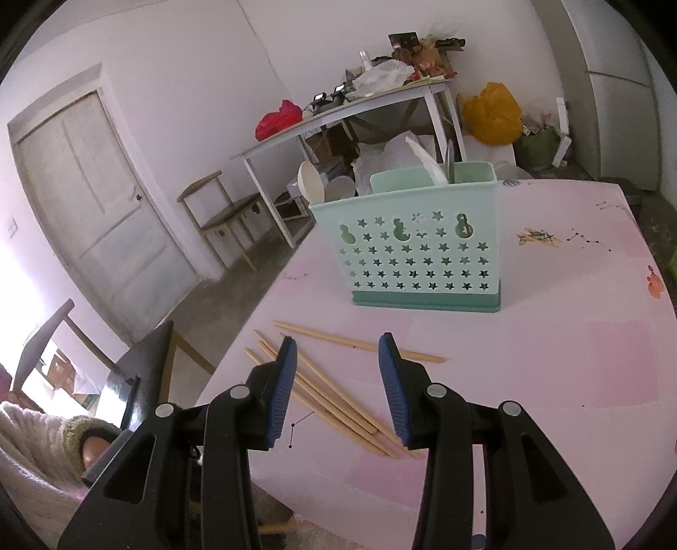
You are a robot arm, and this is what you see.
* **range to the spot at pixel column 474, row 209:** 18.4 centimetres.
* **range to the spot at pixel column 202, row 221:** 165.9 centimetres.
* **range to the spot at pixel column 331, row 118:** 95.0 centimetres.
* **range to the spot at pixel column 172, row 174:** 144.3 centimetres.
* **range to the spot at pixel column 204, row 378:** 106.4 centimetres.
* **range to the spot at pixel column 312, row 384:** 26.2 centimetres.
